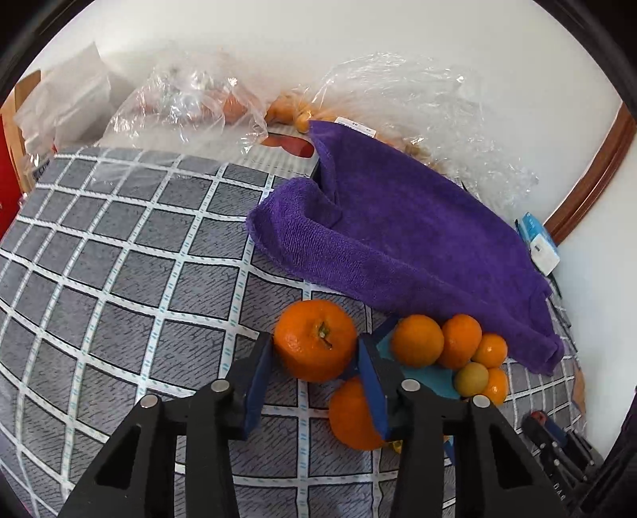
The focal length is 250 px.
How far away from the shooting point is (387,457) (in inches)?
4.09

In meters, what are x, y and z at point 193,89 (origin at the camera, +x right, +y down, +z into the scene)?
(-0.132, -0.203, 0.184)

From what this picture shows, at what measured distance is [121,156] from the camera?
0.150 m

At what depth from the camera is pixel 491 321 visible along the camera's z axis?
15.3cm

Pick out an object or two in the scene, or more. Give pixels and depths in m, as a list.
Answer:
- large orange (315, 345): 0.105 m
- grey checked cloth (119, 279): 0.113 m

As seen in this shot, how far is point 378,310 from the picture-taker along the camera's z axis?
162mm

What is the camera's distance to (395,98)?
0.284 meters

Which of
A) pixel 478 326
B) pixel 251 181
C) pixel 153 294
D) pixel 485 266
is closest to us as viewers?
pixel 153 294

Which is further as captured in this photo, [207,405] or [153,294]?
[153,294]

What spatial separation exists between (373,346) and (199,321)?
0.288 ft

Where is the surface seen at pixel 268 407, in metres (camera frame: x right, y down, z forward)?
(-0.023, 0.065, 0.107)

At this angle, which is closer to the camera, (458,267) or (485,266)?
(458,267)

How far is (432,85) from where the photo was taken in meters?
0.261

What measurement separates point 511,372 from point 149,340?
29.9 cm

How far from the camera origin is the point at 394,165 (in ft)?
0.880

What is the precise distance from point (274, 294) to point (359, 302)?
2.23 inches

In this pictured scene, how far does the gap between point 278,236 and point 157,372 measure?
0.105 metres

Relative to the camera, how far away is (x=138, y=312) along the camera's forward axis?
10.9 cm
